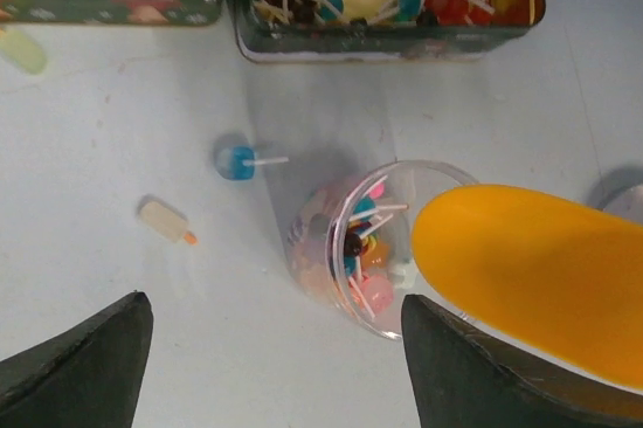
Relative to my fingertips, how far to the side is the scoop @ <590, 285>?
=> right 5 in
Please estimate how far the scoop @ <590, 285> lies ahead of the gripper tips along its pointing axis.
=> 1 in
